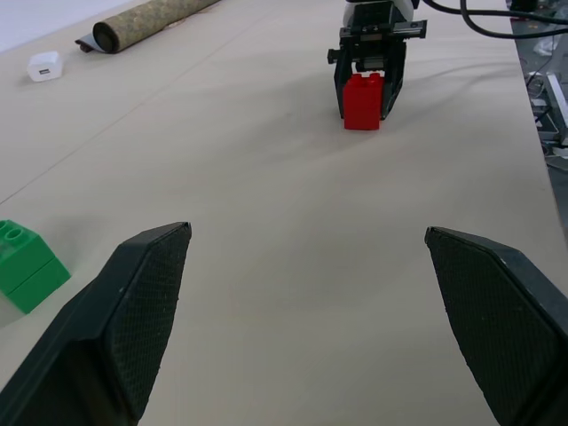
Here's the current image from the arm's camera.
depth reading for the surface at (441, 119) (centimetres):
30.8
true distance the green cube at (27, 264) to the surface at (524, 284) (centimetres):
22.8
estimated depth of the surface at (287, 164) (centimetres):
28.2
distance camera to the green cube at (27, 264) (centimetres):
19.3
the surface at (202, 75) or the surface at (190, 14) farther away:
surface at (190, 14)
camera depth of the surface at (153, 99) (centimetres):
40.8
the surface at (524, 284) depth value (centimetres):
6.5
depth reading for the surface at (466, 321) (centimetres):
8.0
